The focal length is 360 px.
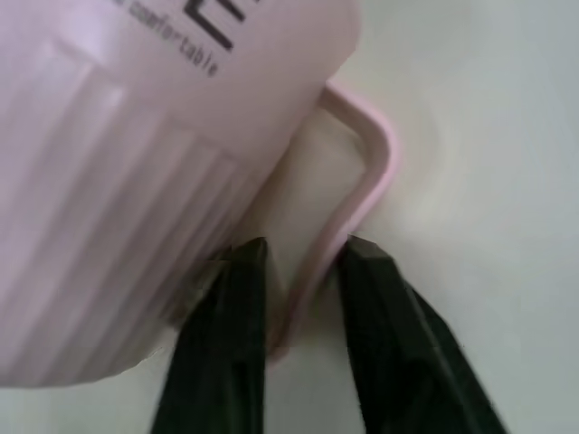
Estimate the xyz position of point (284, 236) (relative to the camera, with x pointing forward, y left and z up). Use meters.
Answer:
(0.098, 0.000, -0.006)

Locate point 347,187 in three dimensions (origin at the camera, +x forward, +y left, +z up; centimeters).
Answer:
(9.5, -1.6, 0.7)

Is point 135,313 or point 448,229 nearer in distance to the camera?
point 135,313

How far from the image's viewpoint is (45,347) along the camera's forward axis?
63 mm

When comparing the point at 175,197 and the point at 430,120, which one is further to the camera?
the point at 430,120

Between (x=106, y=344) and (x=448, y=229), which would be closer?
(x=106, y=344)

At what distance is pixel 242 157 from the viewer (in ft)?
0.228

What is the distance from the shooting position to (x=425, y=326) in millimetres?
64

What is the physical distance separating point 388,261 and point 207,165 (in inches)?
1.65

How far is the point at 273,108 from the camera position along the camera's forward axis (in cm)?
7.1

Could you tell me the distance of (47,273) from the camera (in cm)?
6.0

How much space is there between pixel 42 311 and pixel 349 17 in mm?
81

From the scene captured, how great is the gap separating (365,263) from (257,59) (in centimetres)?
4.6

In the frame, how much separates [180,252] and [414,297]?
4.6 centimetres

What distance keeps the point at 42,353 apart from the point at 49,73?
1.89 inches

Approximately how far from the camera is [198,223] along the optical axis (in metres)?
0.067

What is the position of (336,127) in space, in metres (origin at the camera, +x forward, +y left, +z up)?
(0.091, -0.013, 0.023)

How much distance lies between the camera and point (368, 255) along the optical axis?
0.076 metres

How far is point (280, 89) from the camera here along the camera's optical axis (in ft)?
0.229

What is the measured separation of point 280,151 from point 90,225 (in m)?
0.039

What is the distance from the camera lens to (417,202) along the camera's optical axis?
99 millimetres
